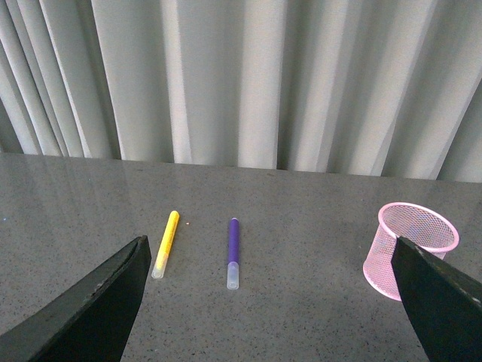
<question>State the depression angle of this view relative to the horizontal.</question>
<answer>About 30 degrees.</answer>
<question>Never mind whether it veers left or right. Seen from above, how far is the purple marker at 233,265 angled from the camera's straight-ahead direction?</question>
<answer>About 2 degrees.</answer>
